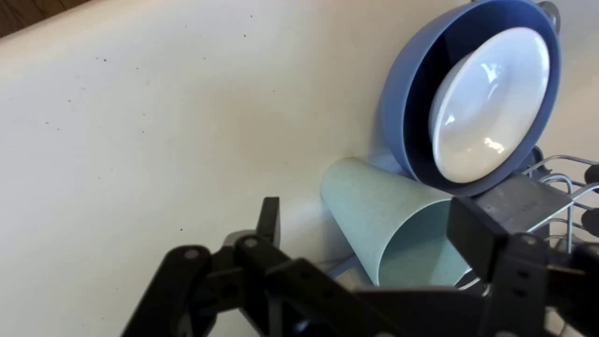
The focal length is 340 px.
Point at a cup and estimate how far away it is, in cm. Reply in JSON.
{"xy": [365, 201], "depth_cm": 25.7}
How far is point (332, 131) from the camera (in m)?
0.312
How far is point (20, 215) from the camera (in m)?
0.247
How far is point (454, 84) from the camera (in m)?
0.244
